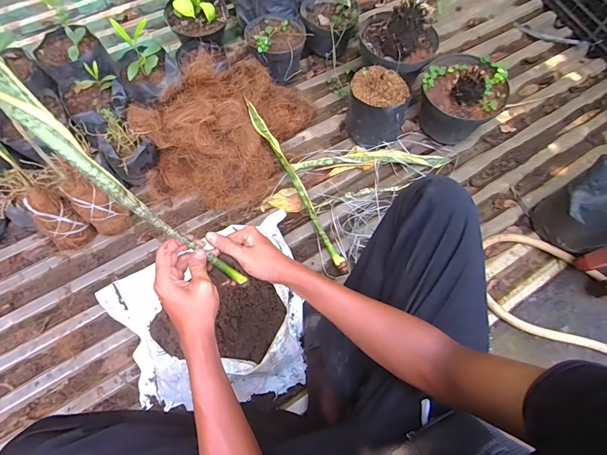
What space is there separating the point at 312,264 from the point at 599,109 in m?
1.044

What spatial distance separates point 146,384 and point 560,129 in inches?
51.80

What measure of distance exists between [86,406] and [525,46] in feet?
5.536

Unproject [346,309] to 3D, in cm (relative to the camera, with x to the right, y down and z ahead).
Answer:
(6.2, 11.7, 49.1)

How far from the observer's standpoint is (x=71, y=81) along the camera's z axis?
863mm

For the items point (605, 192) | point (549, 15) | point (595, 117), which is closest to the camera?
point (605, 192)

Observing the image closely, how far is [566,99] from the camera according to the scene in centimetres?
111.2

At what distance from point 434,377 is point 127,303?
2.124 feet

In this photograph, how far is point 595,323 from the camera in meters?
0.813

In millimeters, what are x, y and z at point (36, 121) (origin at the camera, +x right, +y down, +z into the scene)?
(-236, -94, 304)

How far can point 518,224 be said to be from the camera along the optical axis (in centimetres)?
89.9

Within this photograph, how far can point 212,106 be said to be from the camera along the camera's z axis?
907 mm

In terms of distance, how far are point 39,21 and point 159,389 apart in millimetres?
1234

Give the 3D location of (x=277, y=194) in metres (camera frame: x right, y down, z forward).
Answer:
(-0.069, -0.086, 0.908)

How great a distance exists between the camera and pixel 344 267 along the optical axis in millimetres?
837

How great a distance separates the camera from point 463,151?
0.977m

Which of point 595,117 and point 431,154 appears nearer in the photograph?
point 431,154

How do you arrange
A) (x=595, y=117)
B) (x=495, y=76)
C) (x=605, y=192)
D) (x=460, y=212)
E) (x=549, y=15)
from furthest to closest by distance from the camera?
(x=549, y=15), (x=595, y=117), (x=495, y=76), (x=605, y=192), (x=460, y=212)

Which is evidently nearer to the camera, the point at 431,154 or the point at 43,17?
the point at 431,154

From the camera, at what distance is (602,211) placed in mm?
718

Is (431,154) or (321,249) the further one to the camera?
(431,154)

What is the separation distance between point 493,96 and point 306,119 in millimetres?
489

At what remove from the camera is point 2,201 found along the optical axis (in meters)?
0.769
